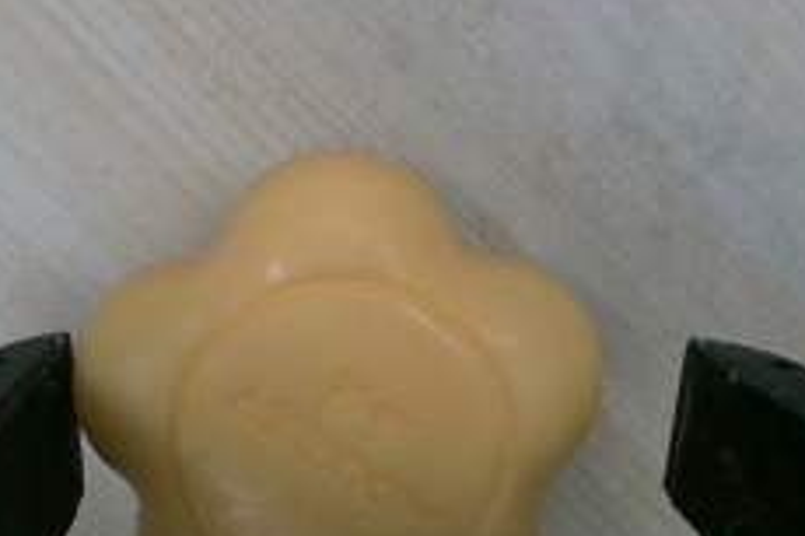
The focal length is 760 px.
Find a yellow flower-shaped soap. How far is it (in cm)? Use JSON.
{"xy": [337, 425], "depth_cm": 7.3}
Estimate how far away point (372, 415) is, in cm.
7.3
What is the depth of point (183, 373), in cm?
7.5
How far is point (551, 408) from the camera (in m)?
0.075
